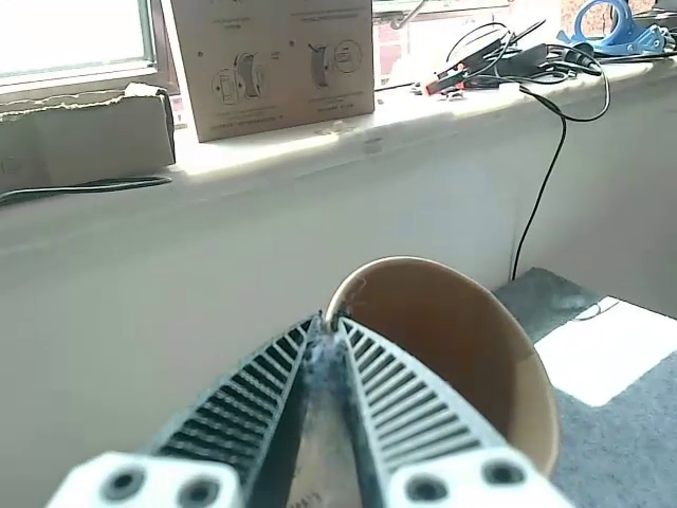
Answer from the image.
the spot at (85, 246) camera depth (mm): 345
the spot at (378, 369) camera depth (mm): 110
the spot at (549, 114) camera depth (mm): 621
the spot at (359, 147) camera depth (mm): 449
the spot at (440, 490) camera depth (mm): 75
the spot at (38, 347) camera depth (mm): 352
